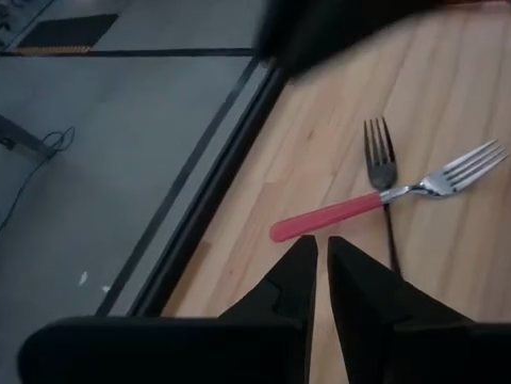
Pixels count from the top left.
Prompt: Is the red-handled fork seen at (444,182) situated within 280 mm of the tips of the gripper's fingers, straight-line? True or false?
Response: True.

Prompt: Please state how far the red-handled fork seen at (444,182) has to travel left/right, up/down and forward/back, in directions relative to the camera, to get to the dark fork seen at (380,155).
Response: 44 mm to the left / 27 mm up / 35 mm forward.

